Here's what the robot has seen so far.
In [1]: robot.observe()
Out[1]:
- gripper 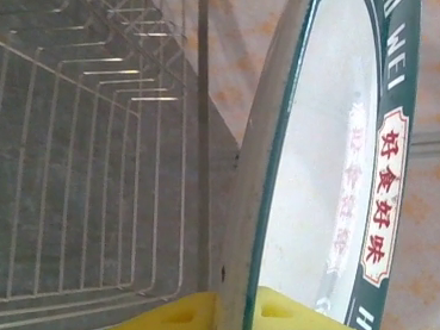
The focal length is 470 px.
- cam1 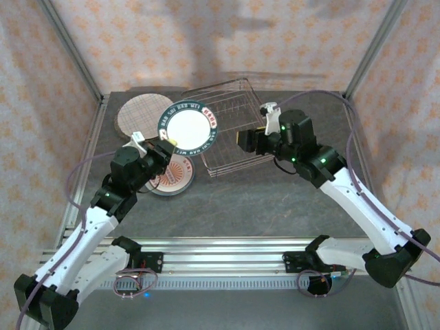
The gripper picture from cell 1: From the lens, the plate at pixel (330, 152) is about 16.8 centimeters away.
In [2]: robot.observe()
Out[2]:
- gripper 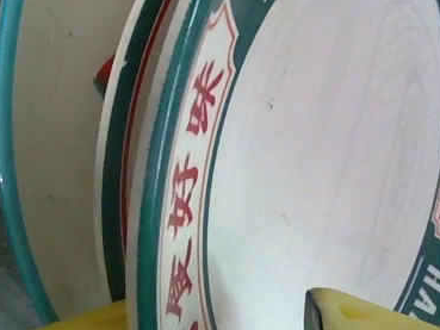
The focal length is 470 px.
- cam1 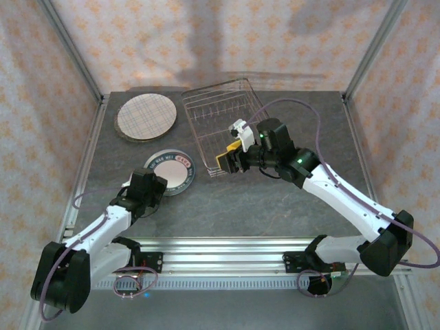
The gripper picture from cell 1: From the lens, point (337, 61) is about 14.9 centimeters away.
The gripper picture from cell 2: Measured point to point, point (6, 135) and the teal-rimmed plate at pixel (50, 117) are 1.4 centimeters apart.
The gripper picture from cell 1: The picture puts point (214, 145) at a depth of 85.8 centimeters.
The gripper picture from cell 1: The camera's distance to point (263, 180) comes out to 6.1 centimeters.
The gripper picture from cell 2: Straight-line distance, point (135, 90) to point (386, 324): 5.7 centimeters.
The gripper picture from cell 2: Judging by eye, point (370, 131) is 15.1 centimeters from the camera.
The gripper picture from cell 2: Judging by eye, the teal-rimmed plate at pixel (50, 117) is 9.2 centimeters from the camera.
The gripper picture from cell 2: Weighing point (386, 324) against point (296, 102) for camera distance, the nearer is point (386, 324).
